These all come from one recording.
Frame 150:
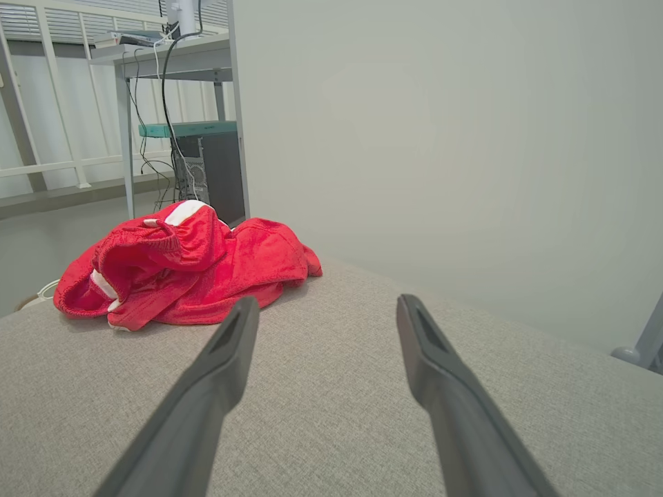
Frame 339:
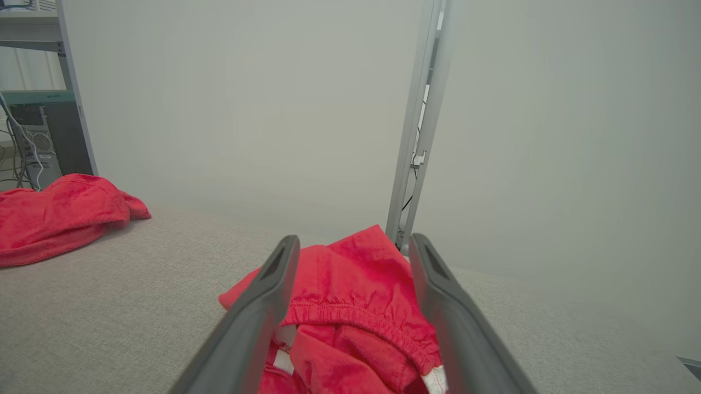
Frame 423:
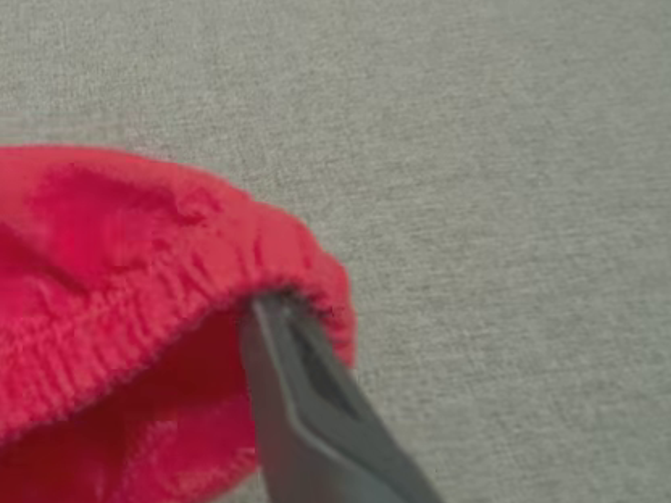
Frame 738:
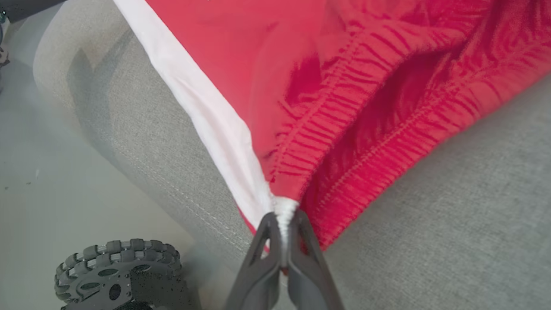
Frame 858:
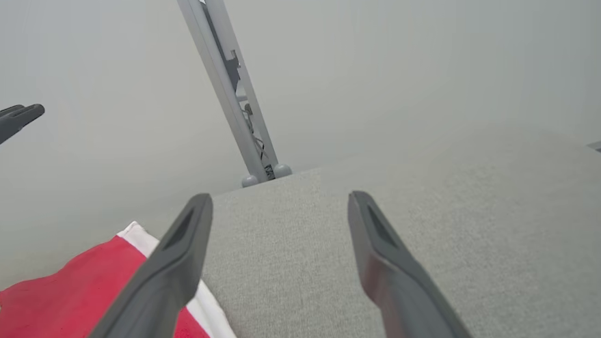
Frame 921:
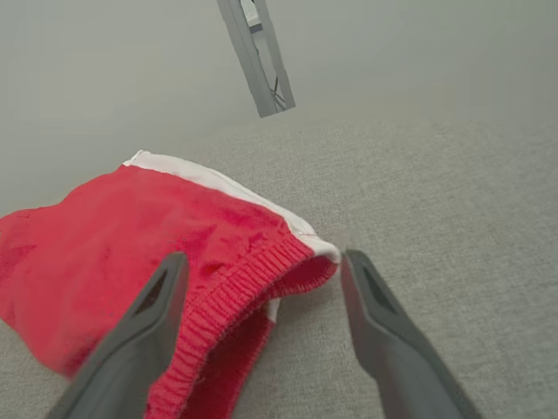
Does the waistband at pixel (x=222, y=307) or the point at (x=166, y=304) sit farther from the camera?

Looks like the waistband at pixel (x=222, y=307).

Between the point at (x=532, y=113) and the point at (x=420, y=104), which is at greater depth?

The farther one is the point at (x=420, y=104).

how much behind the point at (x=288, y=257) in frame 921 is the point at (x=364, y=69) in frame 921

Just about 51.2 centimetres.

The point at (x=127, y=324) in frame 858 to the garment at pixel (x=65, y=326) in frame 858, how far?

They're about 25.7 centimetres apart.

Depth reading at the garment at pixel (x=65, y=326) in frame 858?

That's 24.6 centimetres.

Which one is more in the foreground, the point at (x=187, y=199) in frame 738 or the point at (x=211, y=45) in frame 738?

The closer one is the point at (x=187, y=199) in frame 738.

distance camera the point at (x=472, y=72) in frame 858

65.9 centimetres or so.

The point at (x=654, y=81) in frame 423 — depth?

24.1 centimetres, roughly.

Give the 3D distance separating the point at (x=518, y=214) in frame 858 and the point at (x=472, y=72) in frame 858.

Straight line: 46.9 centimetres.

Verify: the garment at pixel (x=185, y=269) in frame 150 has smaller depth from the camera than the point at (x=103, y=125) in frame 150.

yes

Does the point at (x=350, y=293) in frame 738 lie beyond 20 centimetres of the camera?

no

